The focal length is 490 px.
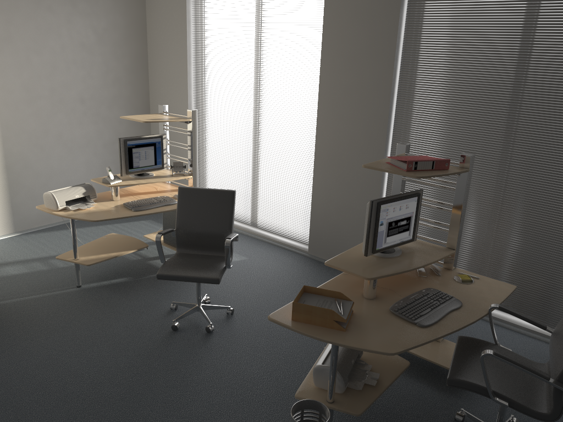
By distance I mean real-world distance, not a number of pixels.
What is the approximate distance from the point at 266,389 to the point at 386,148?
2462mm

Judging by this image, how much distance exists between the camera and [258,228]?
6.06m

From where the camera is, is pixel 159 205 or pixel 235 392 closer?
pixel 235 392

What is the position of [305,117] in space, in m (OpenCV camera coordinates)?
(0.25, -0.99, 5.16)

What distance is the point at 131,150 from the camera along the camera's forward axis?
475 centimetres

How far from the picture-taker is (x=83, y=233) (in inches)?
228

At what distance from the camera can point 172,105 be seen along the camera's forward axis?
6.38 metres

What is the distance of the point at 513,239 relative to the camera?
4.06 m

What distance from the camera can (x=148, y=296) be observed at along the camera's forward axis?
4.41 metres

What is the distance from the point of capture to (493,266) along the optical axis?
13.8ft

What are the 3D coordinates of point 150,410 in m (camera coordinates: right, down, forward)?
(-0.82, 1.25, 3.05)

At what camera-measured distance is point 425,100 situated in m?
4.28

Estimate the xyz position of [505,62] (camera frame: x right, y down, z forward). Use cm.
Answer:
(175, -116, 381)

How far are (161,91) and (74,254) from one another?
113 inches

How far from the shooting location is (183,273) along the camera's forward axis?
3.68m

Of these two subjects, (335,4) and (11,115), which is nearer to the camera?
(335,4)

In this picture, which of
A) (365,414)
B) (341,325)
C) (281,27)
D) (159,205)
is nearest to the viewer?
(341,325)

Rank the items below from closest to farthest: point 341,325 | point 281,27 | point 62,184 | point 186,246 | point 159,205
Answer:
point 341,325, point 186,246, point 159,205, point 281,27, point 62,184

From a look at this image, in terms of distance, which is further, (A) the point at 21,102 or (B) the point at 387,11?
(A) the point at 21,102

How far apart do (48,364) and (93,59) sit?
3880 mm

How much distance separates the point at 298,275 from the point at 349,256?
179cm

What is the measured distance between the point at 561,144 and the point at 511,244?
896 millimetres

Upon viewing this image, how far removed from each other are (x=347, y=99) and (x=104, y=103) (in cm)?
324
